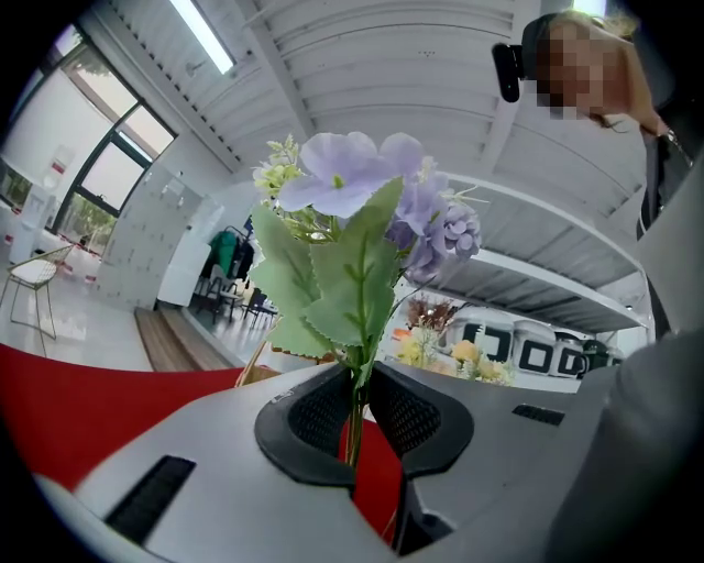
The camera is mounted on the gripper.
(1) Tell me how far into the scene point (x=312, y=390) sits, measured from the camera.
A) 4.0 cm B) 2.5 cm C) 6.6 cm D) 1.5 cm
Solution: C
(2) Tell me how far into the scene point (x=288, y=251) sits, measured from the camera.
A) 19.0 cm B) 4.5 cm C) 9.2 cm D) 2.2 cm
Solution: C
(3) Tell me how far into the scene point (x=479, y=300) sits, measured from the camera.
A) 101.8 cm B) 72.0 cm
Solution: A
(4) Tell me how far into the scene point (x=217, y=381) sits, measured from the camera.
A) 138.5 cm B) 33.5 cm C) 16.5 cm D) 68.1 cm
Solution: B
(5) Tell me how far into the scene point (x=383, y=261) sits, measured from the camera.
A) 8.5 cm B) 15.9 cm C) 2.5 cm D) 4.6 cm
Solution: A
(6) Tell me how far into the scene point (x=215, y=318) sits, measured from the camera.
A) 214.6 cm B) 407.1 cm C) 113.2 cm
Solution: A
